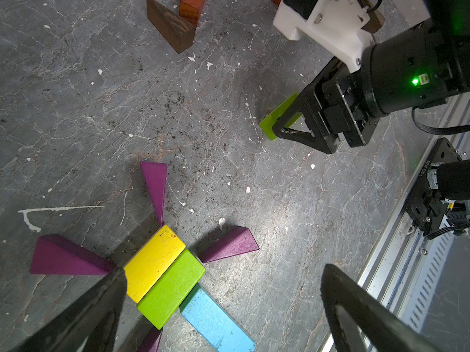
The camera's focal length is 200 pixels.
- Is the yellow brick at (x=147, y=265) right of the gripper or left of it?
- left
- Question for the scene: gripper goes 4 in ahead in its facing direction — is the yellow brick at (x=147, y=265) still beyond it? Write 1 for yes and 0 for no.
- 0
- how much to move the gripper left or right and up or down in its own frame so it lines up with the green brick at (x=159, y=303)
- left by 2.3 in, then down by 3.6 in
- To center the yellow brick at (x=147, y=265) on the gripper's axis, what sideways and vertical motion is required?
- left by 2.7 in, then down by 2.6 in
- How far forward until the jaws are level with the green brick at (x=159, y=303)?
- 1.7 in
